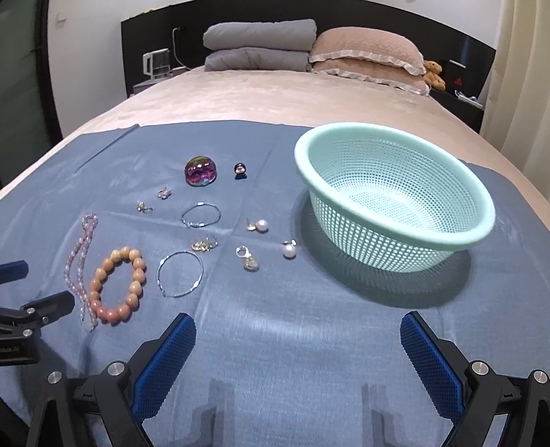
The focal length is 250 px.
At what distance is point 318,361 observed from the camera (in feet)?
0.508

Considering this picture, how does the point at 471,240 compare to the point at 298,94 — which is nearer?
the point at 471,240

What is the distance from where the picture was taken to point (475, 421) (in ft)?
0.107

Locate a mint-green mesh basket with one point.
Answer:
(395, 200)

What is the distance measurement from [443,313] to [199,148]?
1.299ft

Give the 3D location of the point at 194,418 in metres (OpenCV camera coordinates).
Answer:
(-0.058, 0.130, 0.128)

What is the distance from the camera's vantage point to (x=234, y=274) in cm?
20.8

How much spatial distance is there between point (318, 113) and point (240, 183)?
12.97 inches

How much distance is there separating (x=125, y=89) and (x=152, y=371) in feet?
8.160

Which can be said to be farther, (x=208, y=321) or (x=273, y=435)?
(x=208, y=321)

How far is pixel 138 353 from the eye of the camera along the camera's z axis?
0.070 meters

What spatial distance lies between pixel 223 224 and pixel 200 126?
0.976 feet

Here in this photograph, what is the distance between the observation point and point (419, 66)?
1019mm

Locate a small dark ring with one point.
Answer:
[240,169]

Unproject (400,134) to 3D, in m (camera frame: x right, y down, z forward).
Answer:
(0.154, -0.115, 0.278)

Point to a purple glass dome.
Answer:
(201, 171)

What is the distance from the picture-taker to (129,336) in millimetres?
163

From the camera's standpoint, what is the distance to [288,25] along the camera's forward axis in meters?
1.068

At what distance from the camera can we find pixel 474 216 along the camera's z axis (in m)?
0.182

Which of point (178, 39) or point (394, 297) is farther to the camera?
point (178, 39)
